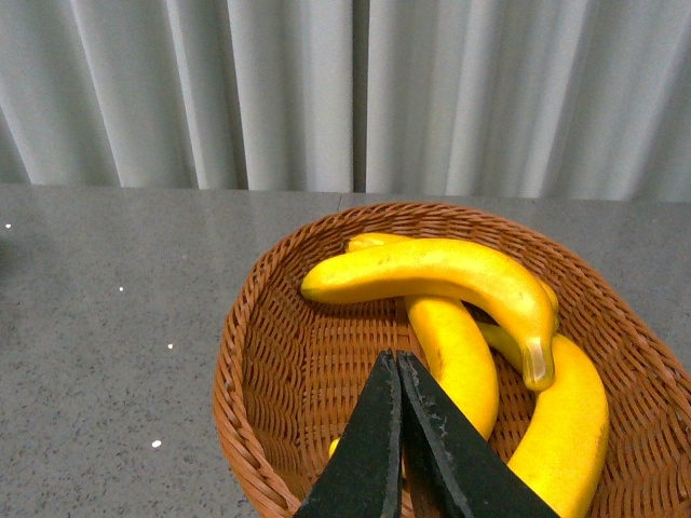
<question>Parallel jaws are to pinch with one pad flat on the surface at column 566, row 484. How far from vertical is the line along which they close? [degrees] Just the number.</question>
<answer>12</answer>
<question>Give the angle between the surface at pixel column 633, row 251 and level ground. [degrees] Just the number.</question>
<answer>0</answer>
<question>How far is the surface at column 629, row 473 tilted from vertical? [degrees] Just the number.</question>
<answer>40</answer>
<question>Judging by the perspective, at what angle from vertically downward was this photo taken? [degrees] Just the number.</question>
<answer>60</answer>
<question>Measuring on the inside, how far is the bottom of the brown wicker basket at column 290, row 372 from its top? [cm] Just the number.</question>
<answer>5.9</answer>
